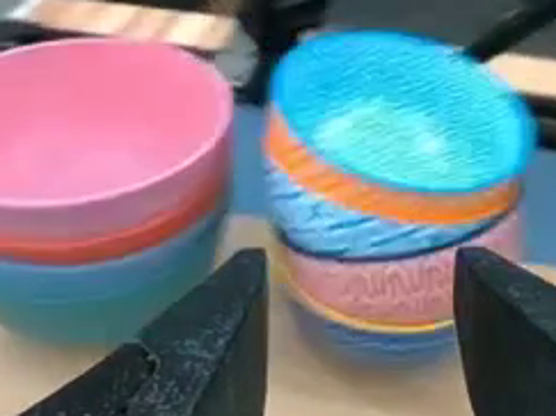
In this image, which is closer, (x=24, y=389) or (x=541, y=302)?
(x=541, y=302)

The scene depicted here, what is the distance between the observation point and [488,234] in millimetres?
326

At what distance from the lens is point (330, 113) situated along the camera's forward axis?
0.366 metres

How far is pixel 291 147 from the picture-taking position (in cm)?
32.8

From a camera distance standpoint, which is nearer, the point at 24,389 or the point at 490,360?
the point at 490,360

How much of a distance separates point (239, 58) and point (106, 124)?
0.454 metres

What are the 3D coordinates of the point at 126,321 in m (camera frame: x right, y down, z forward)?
(-0.072, 0.053, 0.361)

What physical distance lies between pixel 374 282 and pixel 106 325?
13.0cm

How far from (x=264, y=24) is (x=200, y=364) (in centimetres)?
69.2

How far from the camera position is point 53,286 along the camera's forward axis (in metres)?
0.327

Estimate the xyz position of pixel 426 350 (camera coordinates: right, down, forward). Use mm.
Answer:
(71, 68, 358)

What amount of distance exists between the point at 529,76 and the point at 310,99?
519 millimetres

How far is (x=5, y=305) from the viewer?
13.54 inches

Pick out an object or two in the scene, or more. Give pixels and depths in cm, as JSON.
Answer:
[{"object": "teal-blue bowl", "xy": [78, 291], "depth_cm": 33.1}, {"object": "orange-red patterned bowl", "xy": [392, 211], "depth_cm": 30.7}]

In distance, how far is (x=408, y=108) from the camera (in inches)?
14.66

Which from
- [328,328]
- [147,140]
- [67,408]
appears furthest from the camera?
[147,140]

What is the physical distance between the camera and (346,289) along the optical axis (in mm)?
336

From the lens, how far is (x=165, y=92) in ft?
1.322
